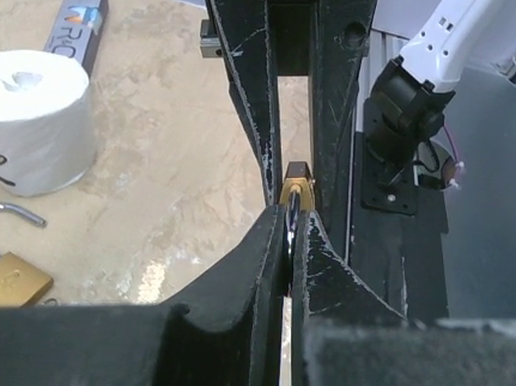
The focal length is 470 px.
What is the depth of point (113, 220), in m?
0.48
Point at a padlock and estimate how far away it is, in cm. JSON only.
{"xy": [11, 282], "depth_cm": 40.4}
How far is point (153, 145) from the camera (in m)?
0.56
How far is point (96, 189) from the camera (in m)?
0.50
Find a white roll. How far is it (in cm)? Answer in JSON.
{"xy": [24, 99], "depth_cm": 41.6}
